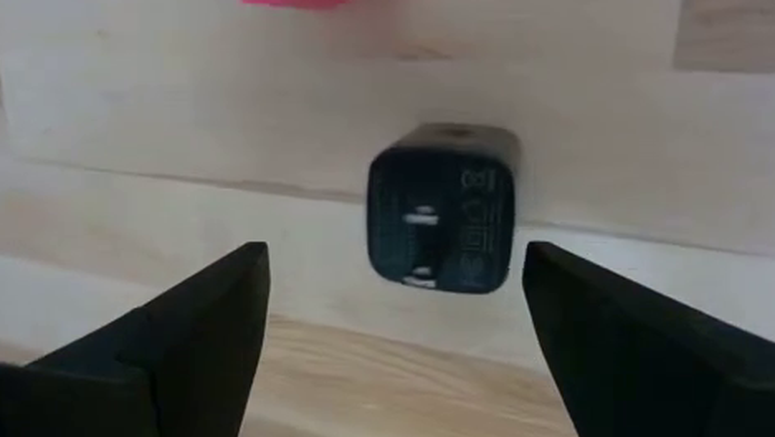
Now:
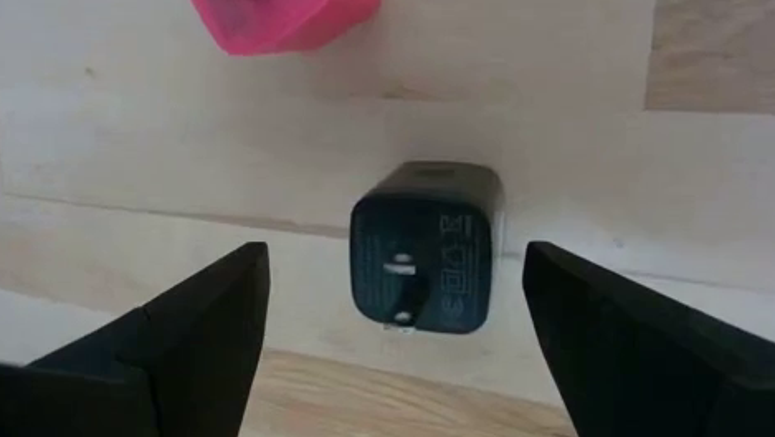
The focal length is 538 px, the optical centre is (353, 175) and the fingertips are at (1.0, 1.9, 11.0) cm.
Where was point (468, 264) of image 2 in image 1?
[490, 220]
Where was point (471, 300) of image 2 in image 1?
[492, 258]
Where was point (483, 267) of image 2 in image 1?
[506, 223]
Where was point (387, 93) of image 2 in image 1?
[406, 53]
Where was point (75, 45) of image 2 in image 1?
[84, 4]
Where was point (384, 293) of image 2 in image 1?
[401, 249]
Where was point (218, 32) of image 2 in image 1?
out of view
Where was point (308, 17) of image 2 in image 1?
out of view
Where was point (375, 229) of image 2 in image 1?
[394, 184]
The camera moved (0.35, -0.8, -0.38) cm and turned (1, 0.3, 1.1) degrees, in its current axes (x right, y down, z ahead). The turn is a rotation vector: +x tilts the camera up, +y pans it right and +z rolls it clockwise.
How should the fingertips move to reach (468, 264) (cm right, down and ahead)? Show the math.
Match in image 1: (490, 220)
Lens distortion: small
Corrected for the turn = (490, 220) rotated by (-1, -0.3, -1.1) degrees = (488, 227)
Parallax in y = 227 - 264 = -37 px
Pixels from centre = 227 - 175 = 52 px
Depth = (focal length · move down - pixels from centre · move ahead) / parallax = (538 · (-0.8) - 52 · (-0.38)) / (-37) = (-430.4 - (-19.76)) / (-37) = -410.64 / (-37) = 11.1 cm
Right of the camera = (x - centre x) · depth / focal length = (468 - 353) · 11.1 / 538 = 2.4 cm
Down from the camera = (y - centre y) · depth / focal length = (264 - 175) · 11.1 / 538 = 1.8 cm
From the fingertips = (right, down, depth) - fingertips = (2.4, 1.8, 11.1) - (1.0, 1.9, 11.0) = (1.4, -0.1, 0.1) cm
Between the fingers? yes
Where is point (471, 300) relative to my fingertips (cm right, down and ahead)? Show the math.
Match in image 1: (492, 258)
Lens distortion: small
Corrected for the turn = (492, 258) rotated by (-1, -0.3, -1.1) degrees = (491, 265)
Parallax in y = 265 - 300 = -35 px
Pixels from centre = 265 - 175 = 90 px
Depth = (focal length · move down - pixels from centre · move ahead) / parallax = (538 · (-0.8) - 90 · (-0.38)) / (-35) = (-430.4 - (-34.2)) / (-35) = -396.2 / (-35) = 11.3 cm
Right of the camera = (x - centre x) · depth / focal length = (471 - 353) · 11.3 / 538 = 2.5 cm
Down from the camera = (y - centre y) · depth / focal length = (300 - 175) · 11.3 / 538 = 2.6 cm
From the fingertips = (right, down, depth) - fingertips = (2.5, 2.6, 11.3) - (1.0, 1.9, 11.0) = (1.5, 0.7, 0.3) cm
Between the fingers? yes
